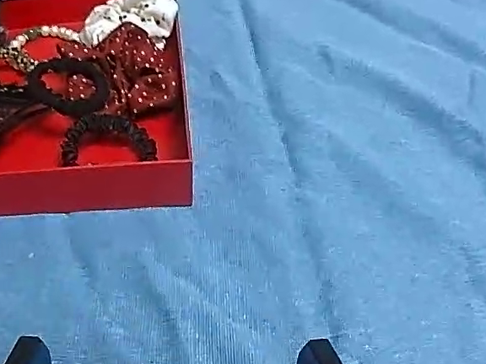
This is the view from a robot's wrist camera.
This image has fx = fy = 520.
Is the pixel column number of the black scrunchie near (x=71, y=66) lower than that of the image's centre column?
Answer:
Yes
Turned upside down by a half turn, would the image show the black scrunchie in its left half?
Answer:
No
